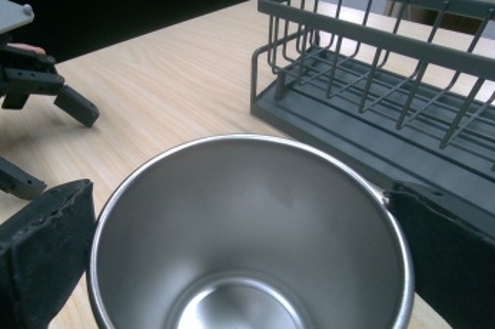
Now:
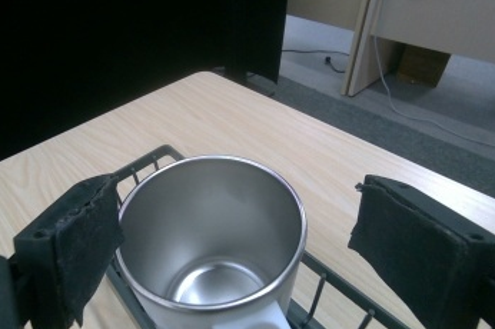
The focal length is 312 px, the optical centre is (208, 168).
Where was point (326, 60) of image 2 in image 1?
hidden
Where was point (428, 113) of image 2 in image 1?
hidden
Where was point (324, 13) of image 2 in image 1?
out of view
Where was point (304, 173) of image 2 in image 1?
hidden
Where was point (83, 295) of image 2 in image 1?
on the gripper
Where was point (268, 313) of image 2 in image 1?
out of view
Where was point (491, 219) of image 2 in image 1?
out of view
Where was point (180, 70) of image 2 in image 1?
hidden
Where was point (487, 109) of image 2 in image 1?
out of view
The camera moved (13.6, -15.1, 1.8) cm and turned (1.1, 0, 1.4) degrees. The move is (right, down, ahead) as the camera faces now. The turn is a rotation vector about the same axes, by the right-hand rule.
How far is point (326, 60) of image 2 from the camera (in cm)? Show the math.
In image 1: hidden, so can't triangulate
Depth by eye ≈ 197.6 cm
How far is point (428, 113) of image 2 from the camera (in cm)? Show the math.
In image 1: hidden, so can't triangulate
Depth by eye ≈ 150.2 cm
